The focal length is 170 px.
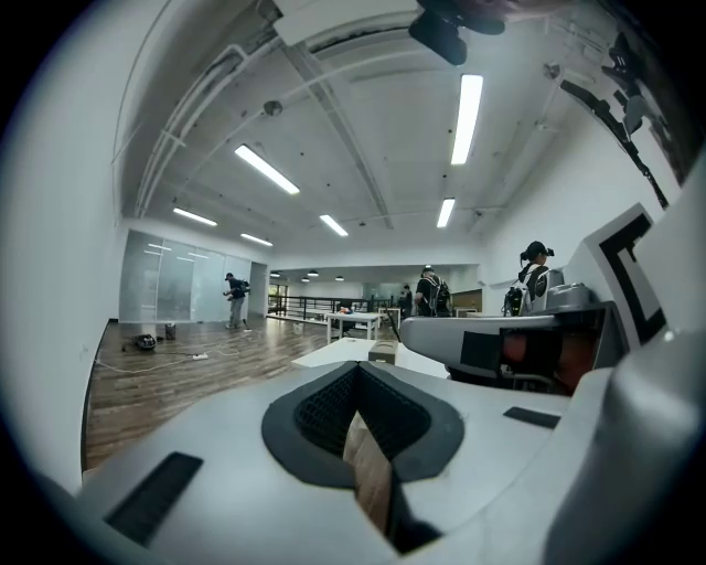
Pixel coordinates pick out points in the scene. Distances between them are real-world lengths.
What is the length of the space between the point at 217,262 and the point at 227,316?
1.810 m

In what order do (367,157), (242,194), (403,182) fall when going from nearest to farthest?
(367,157) → (403,182) → (242,194)

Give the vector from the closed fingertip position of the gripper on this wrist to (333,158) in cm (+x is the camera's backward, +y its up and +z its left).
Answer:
(-251.8, 226.4, 39.9)

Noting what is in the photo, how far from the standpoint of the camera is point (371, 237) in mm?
5237

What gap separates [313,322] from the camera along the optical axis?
19.100 feet

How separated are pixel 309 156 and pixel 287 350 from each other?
141.76 inches

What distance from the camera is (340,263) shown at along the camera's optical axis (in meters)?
5.490

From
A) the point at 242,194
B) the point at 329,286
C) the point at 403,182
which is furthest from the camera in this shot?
the point at 329,286

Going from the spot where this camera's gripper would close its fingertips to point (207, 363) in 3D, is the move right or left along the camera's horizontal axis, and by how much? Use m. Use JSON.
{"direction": "left", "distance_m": 2.038}

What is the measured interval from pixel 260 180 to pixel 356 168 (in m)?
2.208

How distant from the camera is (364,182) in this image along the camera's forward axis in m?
3.050

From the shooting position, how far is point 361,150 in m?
2.210

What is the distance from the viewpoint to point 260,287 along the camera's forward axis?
578.1 centimetres

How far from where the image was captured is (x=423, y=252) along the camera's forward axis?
469.8cm

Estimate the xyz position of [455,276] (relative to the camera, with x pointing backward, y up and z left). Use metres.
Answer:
(-5.652, 0.130, -3.692)

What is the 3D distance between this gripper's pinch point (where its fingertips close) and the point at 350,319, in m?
2.625

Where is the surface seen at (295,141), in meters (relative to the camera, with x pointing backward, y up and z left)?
(-2.217, 2.300, 0.999)

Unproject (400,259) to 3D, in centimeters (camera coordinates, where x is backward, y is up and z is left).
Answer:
(-491.4, 60.6, -137.8)

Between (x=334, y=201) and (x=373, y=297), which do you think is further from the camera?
(x=373, y=297)

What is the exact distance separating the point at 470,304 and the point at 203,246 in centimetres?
873.4

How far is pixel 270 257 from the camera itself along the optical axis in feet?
21.141

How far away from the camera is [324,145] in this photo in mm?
2319

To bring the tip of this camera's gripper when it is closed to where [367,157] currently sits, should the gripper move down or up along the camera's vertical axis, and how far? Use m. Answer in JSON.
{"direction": "up", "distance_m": 2.129}

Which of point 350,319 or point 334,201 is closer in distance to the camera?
point 350,319

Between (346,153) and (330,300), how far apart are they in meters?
4.351

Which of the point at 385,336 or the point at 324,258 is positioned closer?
the point at 385,336

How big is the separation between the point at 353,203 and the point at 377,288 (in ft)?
9.985
